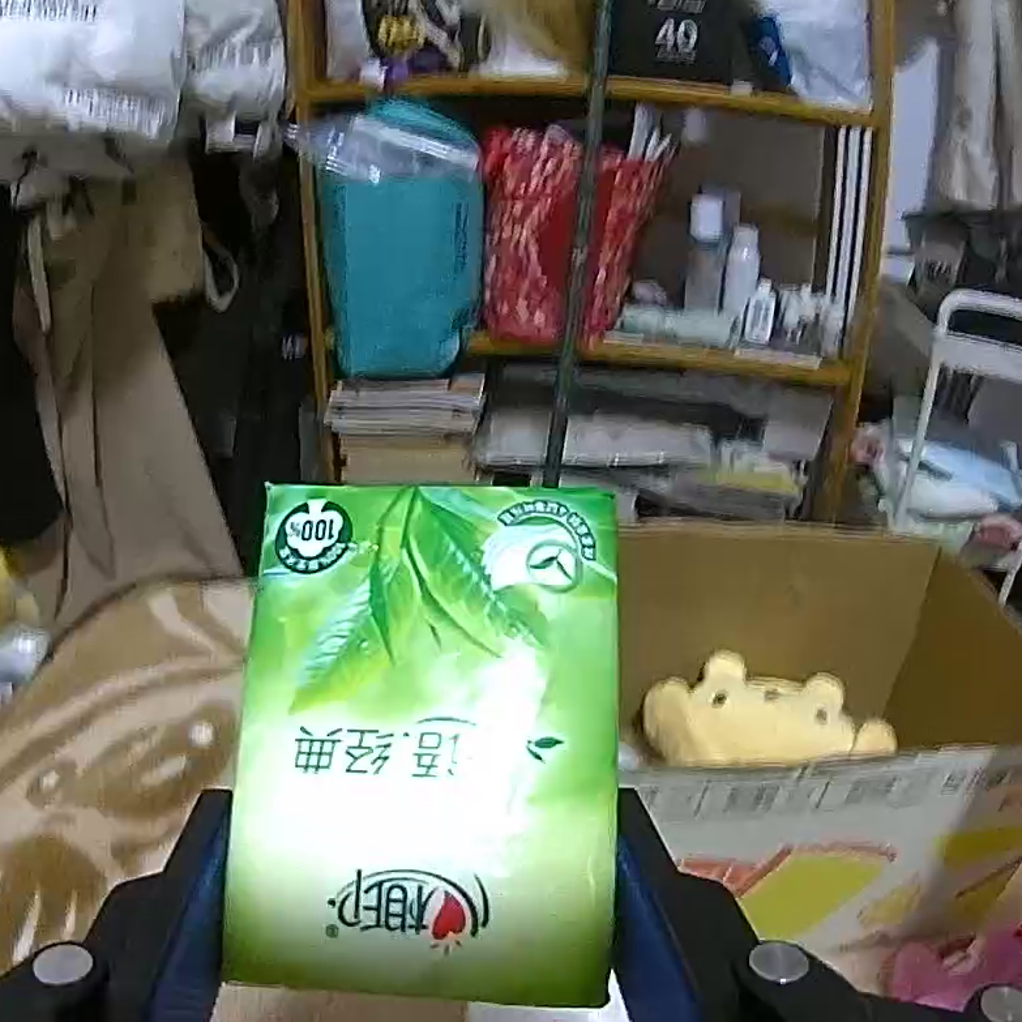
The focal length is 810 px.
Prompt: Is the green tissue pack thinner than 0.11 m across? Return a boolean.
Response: true

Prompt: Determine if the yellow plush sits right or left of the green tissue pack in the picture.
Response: right

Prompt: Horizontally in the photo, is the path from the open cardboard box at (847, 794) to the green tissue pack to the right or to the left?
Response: left

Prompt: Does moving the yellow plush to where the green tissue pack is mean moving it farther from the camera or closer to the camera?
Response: closer

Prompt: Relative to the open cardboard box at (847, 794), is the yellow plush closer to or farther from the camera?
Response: farther

